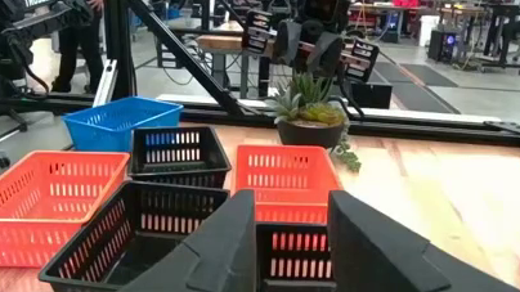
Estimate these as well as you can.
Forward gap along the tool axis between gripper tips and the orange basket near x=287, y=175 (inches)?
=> 15.1 in
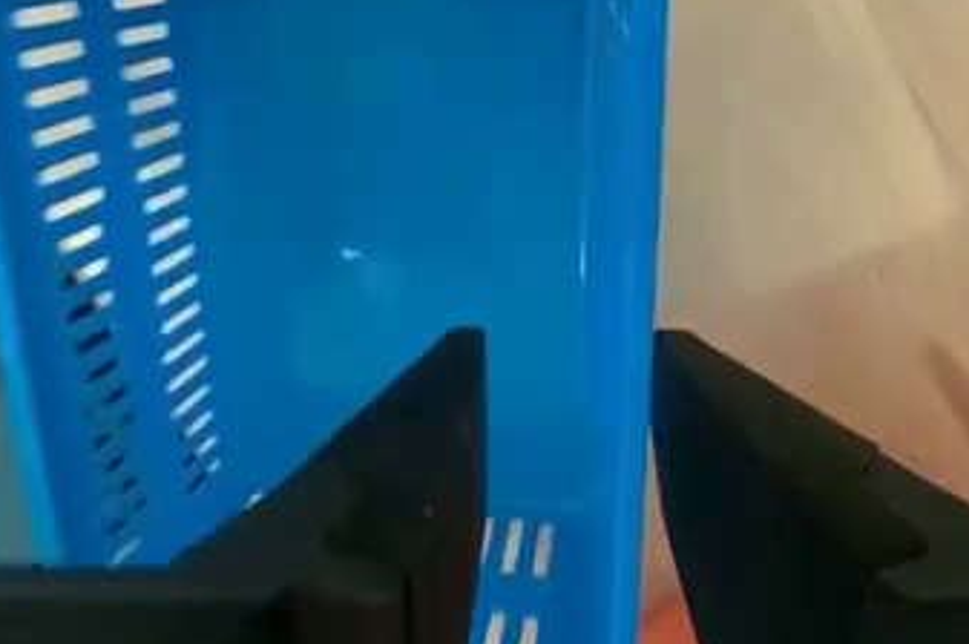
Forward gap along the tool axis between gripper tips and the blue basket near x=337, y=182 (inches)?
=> 3.8 in
